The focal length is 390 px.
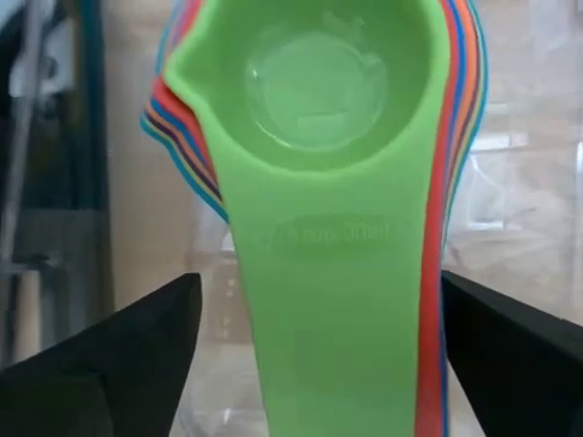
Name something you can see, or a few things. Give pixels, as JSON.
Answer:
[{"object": "stacked handles", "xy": [337, 302]}]

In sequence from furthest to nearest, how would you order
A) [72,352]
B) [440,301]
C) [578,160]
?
[578,160], [440,301], [72,352]

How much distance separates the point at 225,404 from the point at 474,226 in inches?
5.02

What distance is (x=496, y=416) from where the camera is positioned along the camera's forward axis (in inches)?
3.06

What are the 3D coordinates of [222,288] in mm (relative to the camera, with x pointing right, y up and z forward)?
(-29, -30, 166)

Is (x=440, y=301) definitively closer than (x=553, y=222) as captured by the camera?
Yes

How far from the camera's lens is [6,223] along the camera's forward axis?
120 millimetres

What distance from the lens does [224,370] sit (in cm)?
16.6

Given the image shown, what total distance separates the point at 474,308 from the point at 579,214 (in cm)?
11.0

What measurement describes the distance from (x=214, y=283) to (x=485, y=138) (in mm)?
126

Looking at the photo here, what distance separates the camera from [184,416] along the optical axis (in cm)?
16.7

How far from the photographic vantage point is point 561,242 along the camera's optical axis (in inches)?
6.28

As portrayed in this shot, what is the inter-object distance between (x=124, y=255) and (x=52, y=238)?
0.034 m

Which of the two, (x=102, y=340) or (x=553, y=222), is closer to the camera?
(x=102, y=340)

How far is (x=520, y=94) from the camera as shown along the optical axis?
161 mm

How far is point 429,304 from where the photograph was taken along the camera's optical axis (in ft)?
0.274

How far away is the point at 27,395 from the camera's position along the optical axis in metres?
0.042

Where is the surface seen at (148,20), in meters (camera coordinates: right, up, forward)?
(-0.063, 0.087, 0.170)
